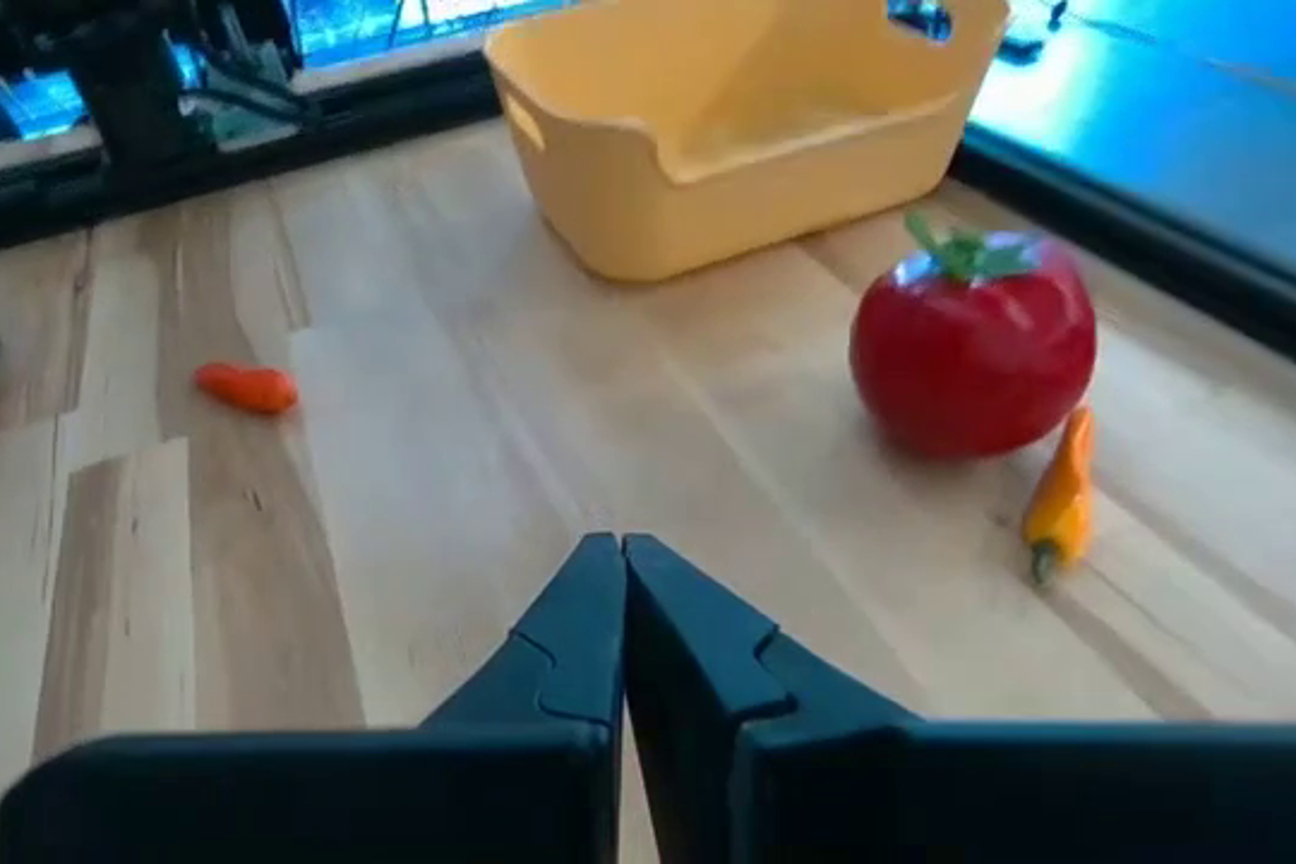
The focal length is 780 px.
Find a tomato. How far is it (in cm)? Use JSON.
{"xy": [978, 322], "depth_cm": 20.7}
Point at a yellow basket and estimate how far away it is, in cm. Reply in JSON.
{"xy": [730, 121], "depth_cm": 42.5}
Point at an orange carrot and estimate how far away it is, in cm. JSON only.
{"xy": [258, 392], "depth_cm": 29.7}
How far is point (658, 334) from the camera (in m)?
0.311
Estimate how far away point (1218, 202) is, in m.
0.314
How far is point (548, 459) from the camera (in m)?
0.267
